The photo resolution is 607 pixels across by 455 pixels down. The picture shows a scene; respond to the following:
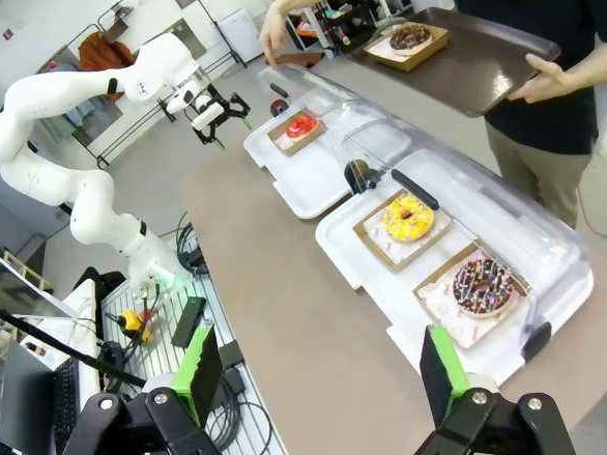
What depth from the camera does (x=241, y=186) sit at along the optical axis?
1.003 metres

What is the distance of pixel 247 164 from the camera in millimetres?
1059

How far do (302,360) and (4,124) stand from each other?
829 mm

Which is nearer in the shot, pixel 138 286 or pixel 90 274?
pixel 138 286

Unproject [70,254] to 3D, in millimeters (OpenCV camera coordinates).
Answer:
(-2321, 264, 3258)

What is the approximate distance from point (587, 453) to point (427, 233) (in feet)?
3.347

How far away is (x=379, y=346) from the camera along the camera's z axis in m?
0.569

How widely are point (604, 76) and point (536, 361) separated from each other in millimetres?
492

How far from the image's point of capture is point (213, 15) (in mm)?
3600

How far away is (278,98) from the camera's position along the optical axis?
1103 millimetres

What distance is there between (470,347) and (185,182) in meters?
0.968

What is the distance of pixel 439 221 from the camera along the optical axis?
0.641 metres

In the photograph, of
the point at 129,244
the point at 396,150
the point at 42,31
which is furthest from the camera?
the point at 42,31

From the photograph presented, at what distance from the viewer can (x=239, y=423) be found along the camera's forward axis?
752 mm

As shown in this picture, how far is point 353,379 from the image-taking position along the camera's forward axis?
55.3 cm

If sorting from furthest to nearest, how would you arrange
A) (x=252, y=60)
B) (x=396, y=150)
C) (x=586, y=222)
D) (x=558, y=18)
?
(x=252, y=60)
(x=586, y=222)
(x=396, y=150)
(x=558, y=18)

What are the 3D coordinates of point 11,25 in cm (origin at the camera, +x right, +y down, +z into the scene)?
(-296.9, -205.8, 257.5)

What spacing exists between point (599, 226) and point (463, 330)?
50.67 inches

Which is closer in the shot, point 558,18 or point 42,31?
point 558,18

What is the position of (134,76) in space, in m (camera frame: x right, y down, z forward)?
(-0.386, -0.345, 0.752)

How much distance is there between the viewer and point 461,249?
0.587 meters

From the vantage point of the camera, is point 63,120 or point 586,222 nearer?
point 586,222

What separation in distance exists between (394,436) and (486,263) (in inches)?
11.52
